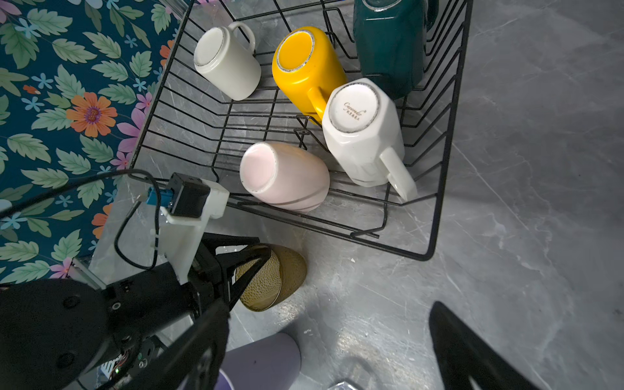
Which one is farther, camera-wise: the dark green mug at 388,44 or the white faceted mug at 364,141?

The dark green mug

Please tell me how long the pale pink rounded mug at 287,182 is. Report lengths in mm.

Approx. 119 mm

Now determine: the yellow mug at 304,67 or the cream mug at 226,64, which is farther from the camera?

The cream mug

